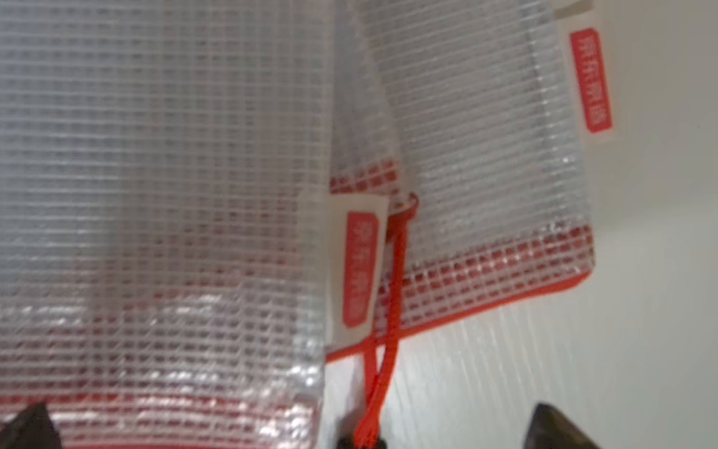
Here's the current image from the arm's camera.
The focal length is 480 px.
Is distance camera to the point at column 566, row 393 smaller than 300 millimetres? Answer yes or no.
Yes

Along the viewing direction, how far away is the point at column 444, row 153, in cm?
The depth is 12.9 centimetres.

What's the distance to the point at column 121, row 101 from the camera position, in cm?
Its depth is about 9.4 centimetres.

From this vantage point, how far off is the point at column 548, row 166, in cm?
It's about 13.8 centimetres away.

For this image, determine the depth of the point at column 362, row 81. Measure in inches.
It's roughly 4.4 inches from the lens.

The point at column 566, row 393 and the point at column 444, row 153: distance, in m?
Approximately 0.077 metres.

